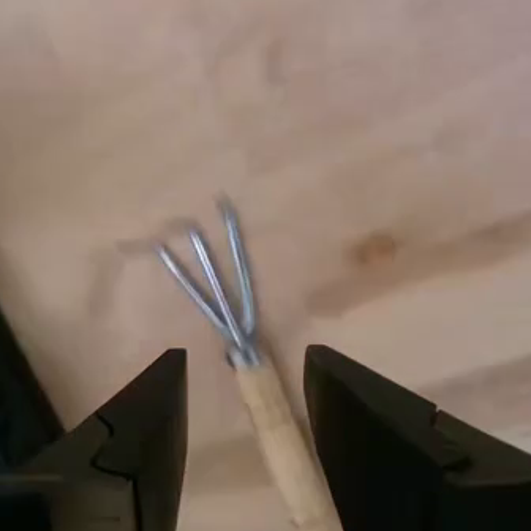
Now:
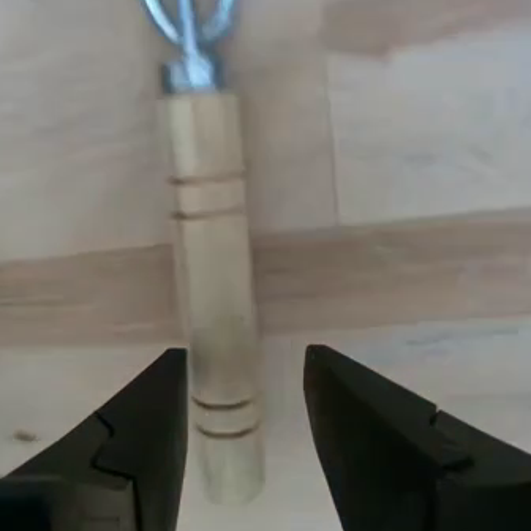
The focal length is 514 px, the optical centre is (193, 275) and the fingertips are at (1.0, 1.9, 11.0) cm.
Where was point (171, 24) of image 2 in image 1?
[222, 322]
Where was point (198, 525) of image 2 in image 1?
out of view
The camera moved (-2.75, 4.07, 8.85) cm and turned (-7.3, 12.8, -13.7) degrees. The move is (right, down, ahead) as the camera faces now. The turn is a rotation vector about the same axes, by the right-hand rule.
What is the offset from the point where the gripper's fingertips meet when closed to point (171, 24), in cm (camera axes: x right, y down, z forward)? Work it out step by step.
In image 1: (222, 322)
Lens distortion: small
With the camera's turn undone = (222, 322) rotated by (7.3, -12.8, 13.7) degrees = (103, 249)
Parallax in y = 249 - 24 = 225 px
Pixels from centre = 249 - 275 = -26 px
Depth = (focal length · move down - pixels from centre · move ahead) / parallax = (514 · 4.07 - (-26) · 8.85) / 225 = (2091.98 - (-230.1)) / 225 = 2322.08 / 225 = 10.3 cm
Right of the camera = (x - centre x) · depth / focal length = (171 - 193) · 10.3 / 514 = -0.4 cm
Down from the camera = (y - centre y) · depth / focal length = (24 - 275) · 10.3 / 514 = -5.0 cm
Offset = (right, down, depth) - fingertips = (-0.4, -5.0, 10.3) - (1.0, 1.9, 11.0) = (-1.4, -6.9, -0.7) cm
Between the fingers? no
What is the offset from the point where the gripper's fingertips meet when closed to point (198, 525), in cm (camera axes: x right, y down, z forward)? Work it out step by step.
In image 1: out of view, so can't triangulate
Depth by eye ≈ 15.0 cm
Right of the camera = (x - centre x) · depth / focal length = (198 - 193) · 15.0 / 514 = 0.1 cm
Down from the camera = (y - centre y) · depth / focal length = (525 - 275) · 15.0 / 514 = 7.3 cm
Offset = (right, down, depth) - fingertips = (0.1, 7.3, 15.0) - (1.0, 1.9, 11.0) = (-0.9, 5.4, 4.0) cm
Between the fingers? no
